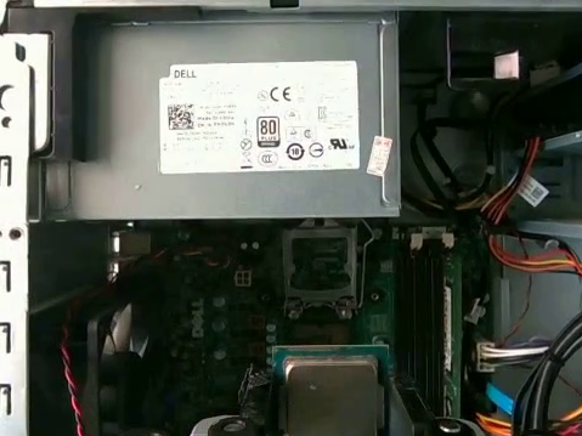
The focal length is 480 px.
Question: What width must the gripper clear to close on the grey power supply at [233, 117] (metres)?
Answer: 0.078 m.

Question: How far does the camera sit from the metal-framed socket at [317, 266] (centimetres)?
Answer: 32.9 cm.

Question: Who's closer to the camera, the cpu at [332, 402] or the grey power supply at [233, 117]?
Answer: The cpu.

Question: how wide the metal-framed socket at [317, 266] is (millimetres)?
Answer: 48 mm.

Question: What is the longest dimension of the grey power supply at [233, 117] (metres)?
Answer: 0.121 m.

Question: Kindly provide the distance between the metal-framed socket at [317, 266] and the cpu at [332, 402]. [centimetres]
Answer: 18.0 cm.

